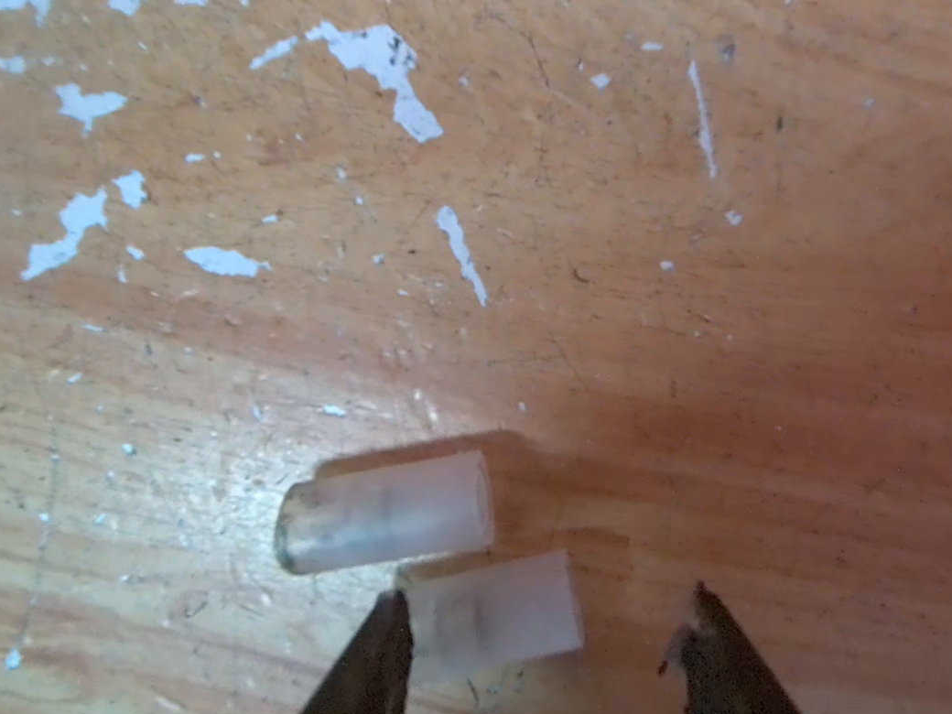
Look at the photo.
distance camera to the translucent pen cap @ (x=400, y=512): 4 inches
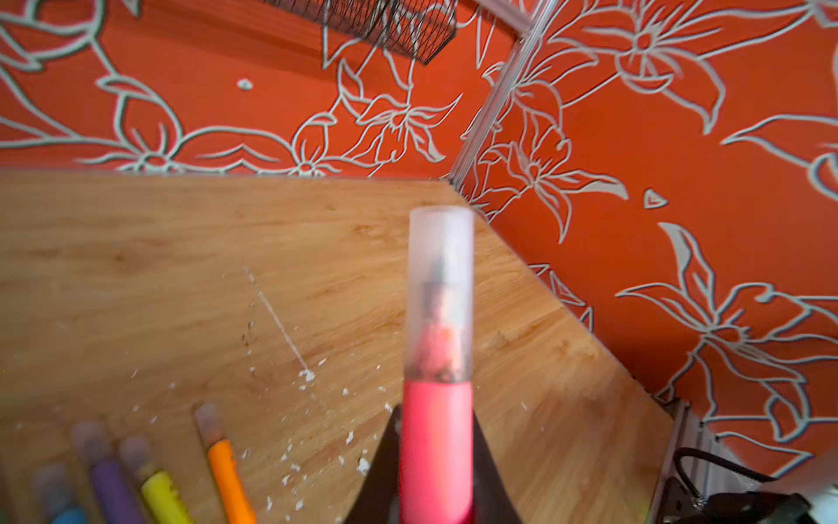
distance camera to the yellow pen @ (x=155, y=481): 9 inches
